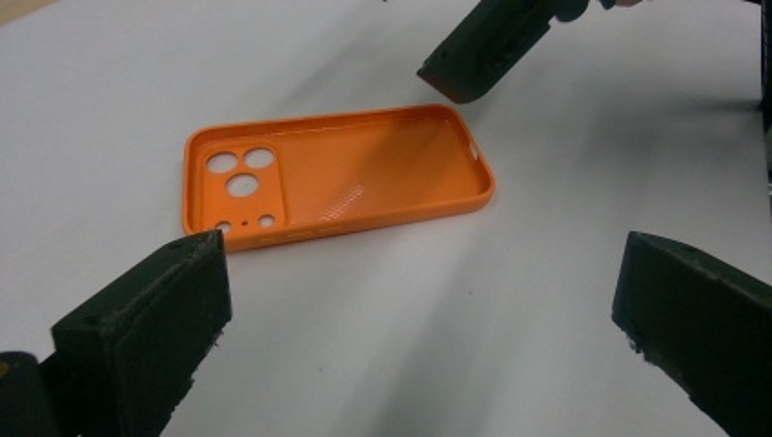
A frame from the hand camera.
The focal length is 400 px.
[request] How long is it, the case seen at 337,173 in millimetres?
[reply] 160
